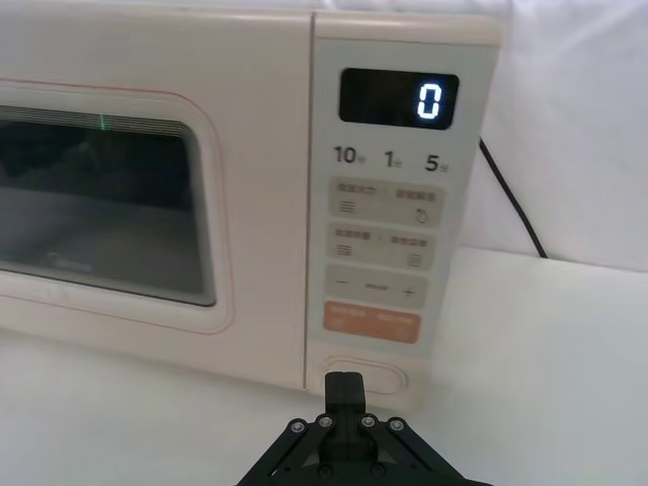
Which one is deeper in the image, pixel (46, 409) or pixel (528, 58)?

pixel (528, 58)

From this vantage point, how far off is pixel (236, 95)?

19.3 centimeters

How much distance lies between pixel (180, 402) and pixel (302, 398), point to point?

9.0 centimeters

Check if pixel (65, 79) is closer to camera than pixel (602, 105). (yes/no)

yes

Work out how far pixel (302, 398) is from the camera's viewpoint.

30.1 centimeters

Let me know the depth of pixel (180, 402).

29.3 centimeters

